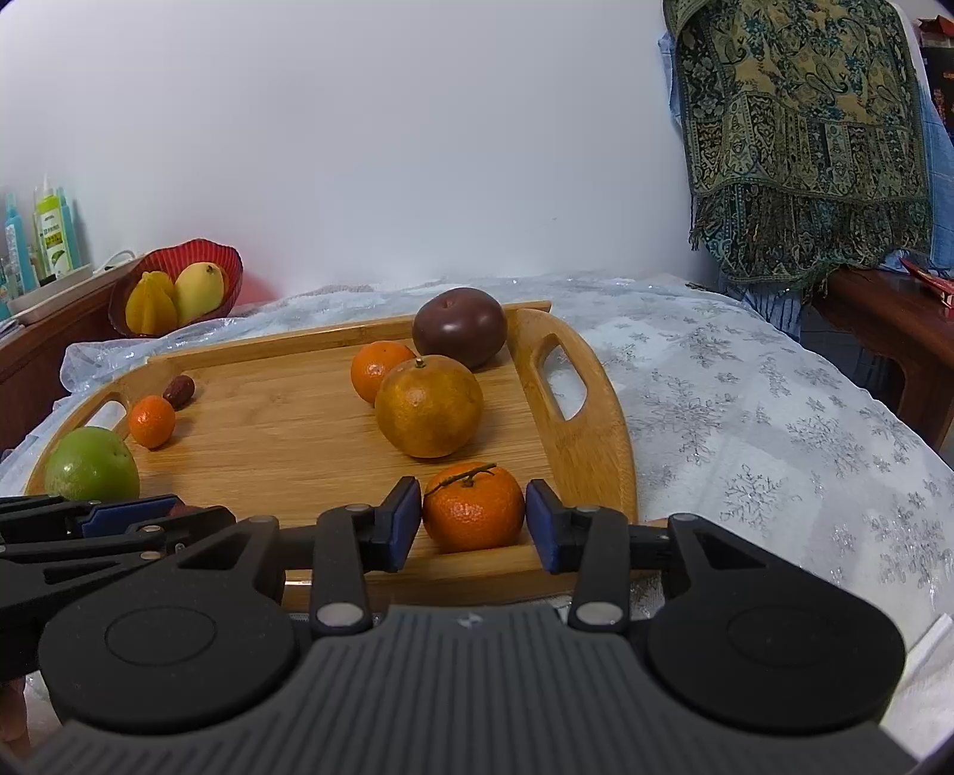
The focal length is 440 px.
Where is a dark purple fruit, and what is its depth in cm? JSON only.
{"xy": [462, 324], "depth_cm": 27.6}
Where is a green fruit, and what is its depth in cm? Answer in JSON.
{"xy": [107, 467], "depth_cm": 15.8}
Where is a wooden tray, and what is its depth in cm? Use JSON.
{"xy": [276, 434], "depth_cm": 24.7}
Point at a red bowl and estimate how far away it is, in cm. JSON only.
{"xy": [170, 259], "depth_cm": 56.1}
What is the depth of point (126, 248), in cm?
61.1
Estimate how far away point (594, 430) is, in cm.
19.0
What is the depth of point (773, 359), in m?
0.30
